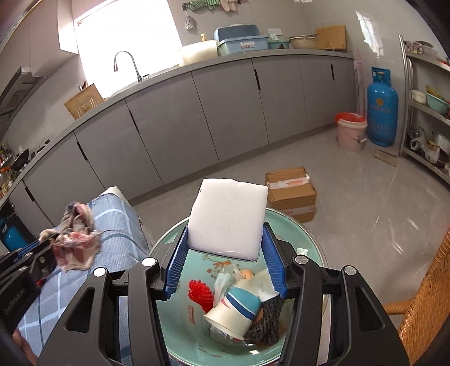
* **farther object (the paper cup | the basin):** The paper cup
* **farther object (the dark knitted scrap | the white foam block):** The dark knitted scrap
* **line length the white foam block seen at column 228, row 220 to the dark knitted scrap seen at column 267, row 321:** 190 mm
